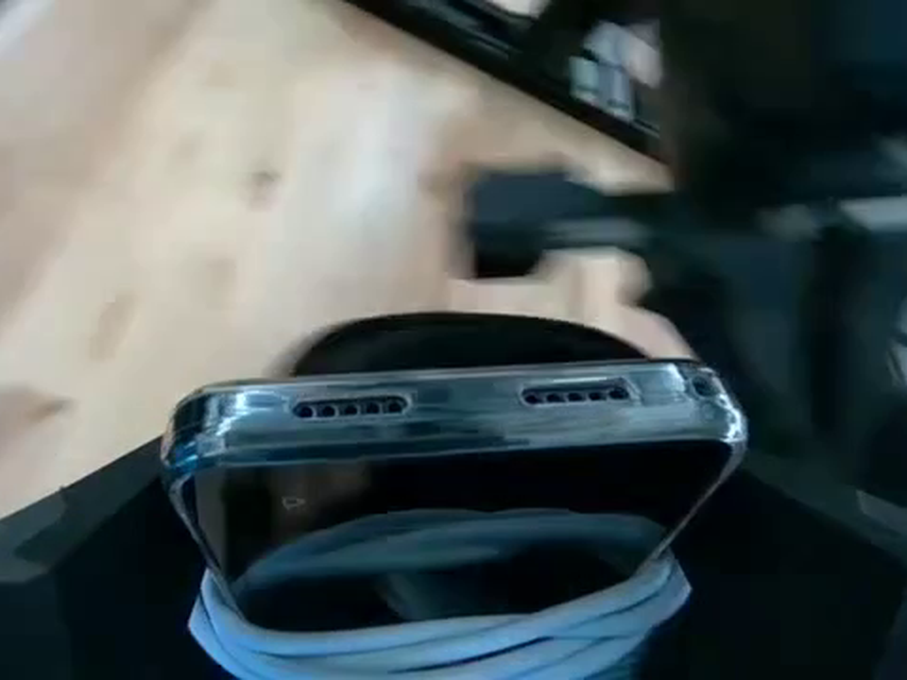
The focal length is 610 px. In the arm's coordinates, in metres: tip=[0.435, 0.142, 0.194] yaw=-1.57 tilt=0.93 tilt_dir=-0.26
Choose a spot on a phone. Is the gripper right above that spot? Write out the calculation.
Phone: at (443, 454)
Going straight down, the gripper lands at: (263, 593)
Gap right in the picture ~ -0.016 m, ignoring height (the point only appears right of the landing spot because of the viewpoint)
Gap up in the picture ~ -0.015 m, ignoring height (the point only appears above the landing spot because of the viewpoint)
Picture right, in the arm's axes = (cos(yaw), sin(yaw)) = (cos(-1.57), sin(-1.57)) = (0.001, -1.000)
Picture up, in the arm's axes = (-sin(yaw), cos(yaw)) = (1.000, 0.001)
Move = gap right * picture right + gap up * picture up = -0.016 * (0.001, -1.000) + (-0.015) * (1.000, 0.001) = (-0.015, 0.016) m
Target = tip + move = (0.435, 0.142) + (-0.015, 0.016) = (0.420, 0.158) m
Length of the move = sqrt((-0.015)**2 + 0.016**2) = 0.022 m
Lined up (within 0.02 m)? 0.022 >= 0.02, so no
